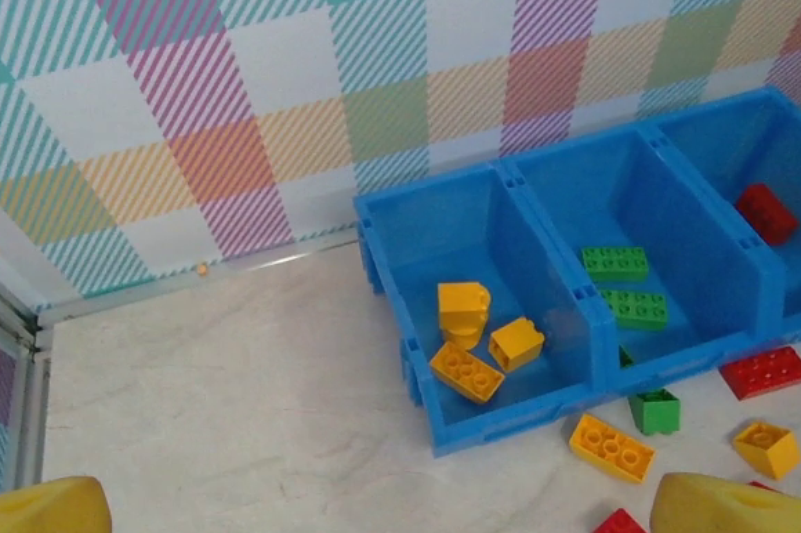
Input: How far does the hand have to reach forward to get level with the yellow brick at pixel (x=515, y=345)? Give it in centimetres. Roughly is fine.
Output: 37
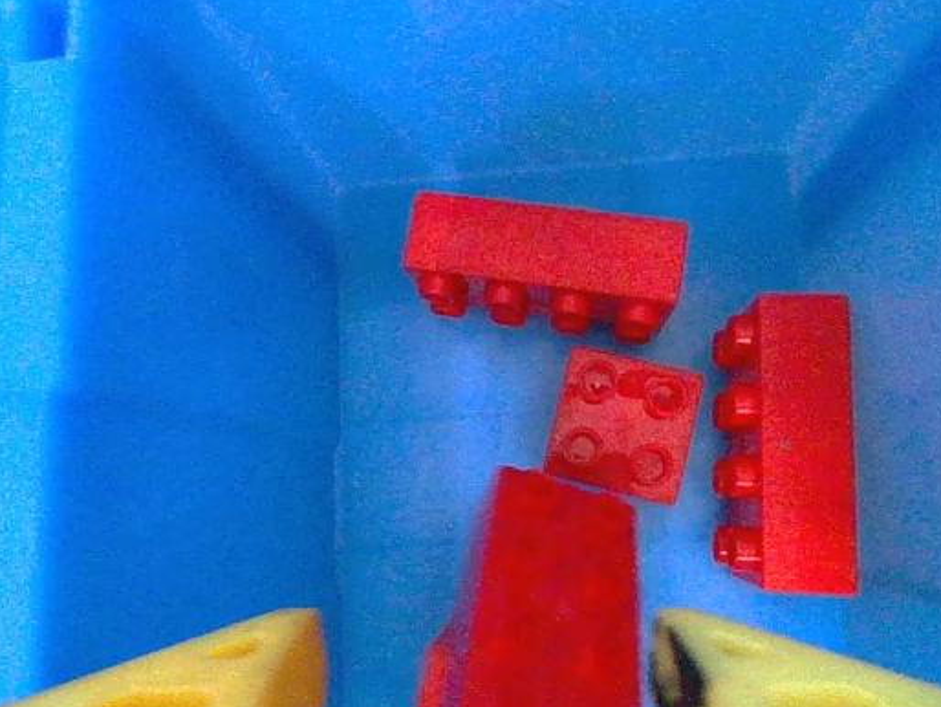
Input: How far does the hand have to reach forward to get level with the red lego at pixel (x=513, y=259)? Give it in centimetres. Roughly is fine.
Output: 9
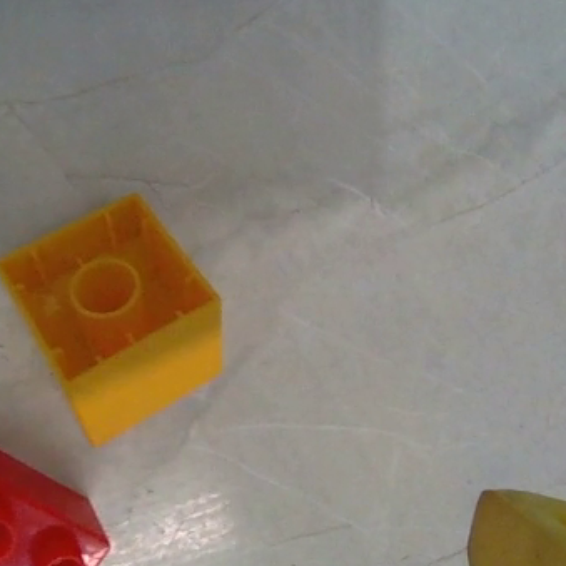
Input: How far does the hand have to reach forward to get level with the yellow brick at pixel (x=122, y=314)? Give it in centimetres. Roughly is fine.
Output: 3
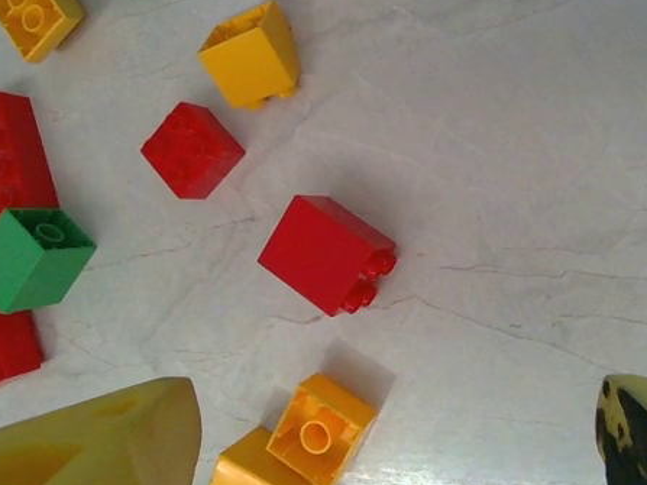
Input: How far does the hand have to reach forward to get level with the yellow lego at pixel (x=32, y=2)? Give it in centimetres. Roughly is fine.
Output: 22
